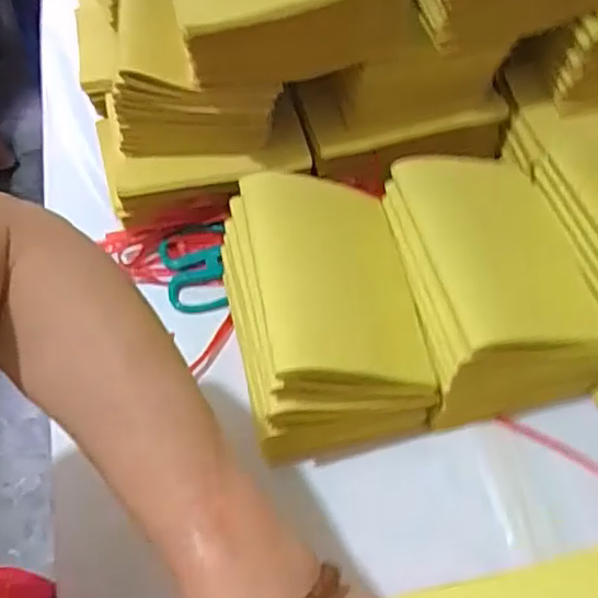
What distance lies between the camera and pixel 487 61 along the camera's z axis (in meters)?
0.53

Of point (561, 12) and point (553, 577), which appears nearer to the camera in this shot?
point (553, 577)

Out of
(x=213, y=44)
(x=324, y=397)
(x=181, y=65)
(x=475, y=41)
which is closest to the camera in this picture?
(x=324, y=397)

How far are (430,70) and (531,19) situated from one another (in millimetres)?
82

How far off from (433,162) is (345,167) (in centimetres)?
9.1

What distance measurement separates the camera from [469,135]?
0.56 meters

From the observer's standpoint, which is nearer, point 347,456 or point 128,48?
point 347,456

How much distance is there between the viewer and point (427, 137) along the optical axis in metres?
0.55

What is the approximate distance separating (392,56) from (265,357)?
0.26 meters

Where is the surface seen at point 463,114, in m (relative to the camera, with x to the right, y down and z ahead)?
(0.137, -0.154, 0.553)

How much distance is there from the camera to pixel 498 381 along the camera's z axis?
1.460 feet

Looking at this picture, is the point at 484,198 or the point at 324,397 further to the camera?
the point at 484,198

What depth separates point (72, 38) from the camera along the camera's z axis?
83.0 centimetres

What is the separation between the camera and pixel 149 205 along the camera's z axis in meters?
0.55

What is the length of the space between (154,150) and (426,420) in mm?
302

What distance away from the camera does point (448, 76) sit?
0.53 meters

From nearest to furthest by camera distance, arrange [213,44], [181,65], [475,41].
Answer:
[213,44]
[475,41]
[181,65]

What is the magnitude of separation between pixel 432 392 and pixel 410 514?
0.316 feet

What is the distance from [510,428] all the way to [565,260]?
0.13 m

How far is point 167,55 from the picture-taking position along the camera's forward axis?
632 mm

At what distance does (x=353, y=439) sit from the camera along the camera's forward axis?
466mm

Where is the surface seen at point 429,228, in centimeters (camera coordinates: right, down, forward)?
(9.9, -5.3, 50.1)

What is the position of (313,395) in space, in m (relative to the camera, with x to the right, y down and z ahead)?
(0.009, 0.059, 0.402)
